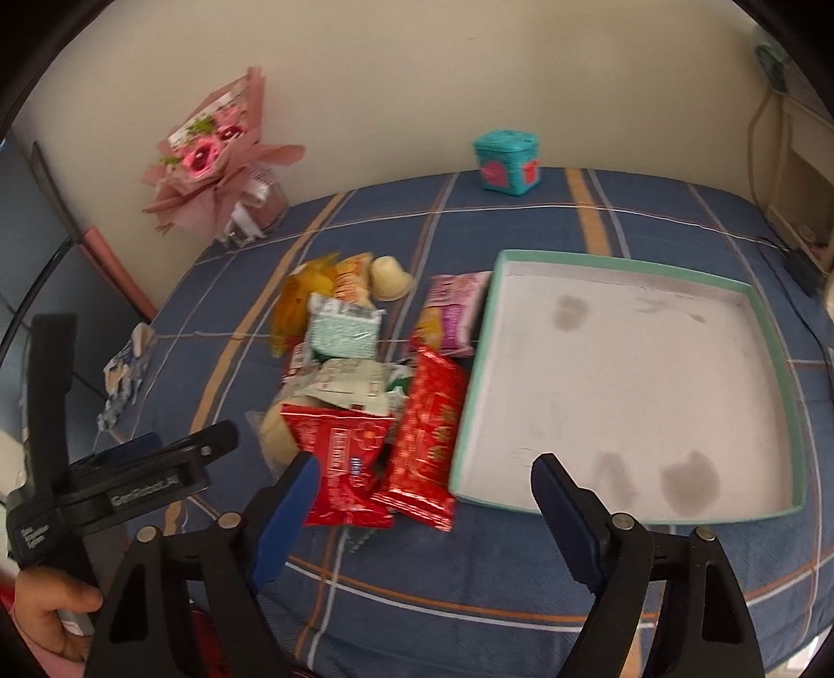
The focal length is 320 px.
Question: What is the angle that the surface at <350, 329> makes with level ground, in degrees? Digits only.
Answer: 52

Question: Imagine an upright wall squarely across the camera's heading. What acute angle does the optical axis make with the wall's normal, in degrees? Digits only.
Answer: 48

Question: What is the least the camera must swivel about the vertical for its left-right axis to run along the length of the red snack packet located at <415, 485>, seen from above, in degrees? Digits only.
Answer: 74

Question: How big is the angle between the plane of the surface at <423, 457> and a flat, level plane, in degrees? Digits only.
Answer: 46

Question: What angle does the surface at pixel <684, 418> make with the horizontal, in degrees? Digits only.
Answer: 0

